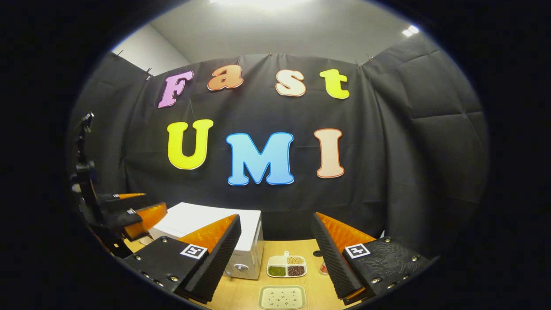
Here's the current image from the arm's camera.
Distance, the point at (x=337, y=214) to the point at (x=208, y=88)?
1. 115.9 centimetres
2. 65.6 centimetres
3. 37.1 centimetres
4. 204.7 centimetres
1.
depth of the point at (x=302, y=205)
1. 260.8 centimetres
2. 71.2 centimetres
3. 499.3 centimetres
4. 136.2 centimetres
2.
How far is the point at (x=337, y=214) from me, looking through this camera?
1. 42.9 centimetres
2. 70.9 centimetres
2.
